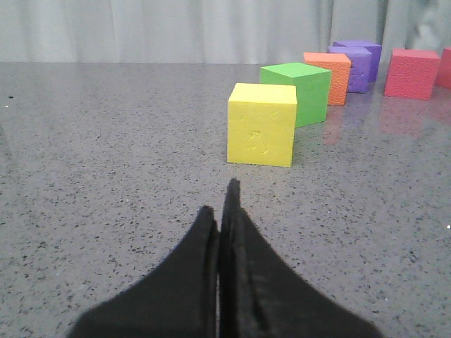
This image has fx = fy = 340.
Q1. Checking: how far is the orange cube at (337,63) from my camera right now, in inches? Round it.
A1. Roughly 18 in.

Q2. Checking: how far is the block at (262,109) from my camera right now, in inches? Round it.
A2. Roughly 12 in.

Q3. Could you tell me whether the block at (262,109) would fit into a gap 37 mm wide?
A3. no

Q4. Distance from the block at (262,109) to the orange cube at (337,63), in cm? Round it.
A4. About 21 cm.

